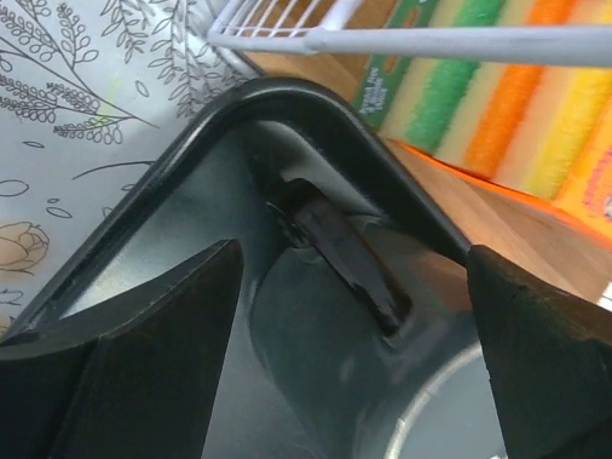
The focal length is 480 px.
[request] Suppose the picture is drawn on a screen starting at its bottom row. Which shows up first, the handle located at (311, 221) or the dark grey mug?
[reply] the dark grey mug
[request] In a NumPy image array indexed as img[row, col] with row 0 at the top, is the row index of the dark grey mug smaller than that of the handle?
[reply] no
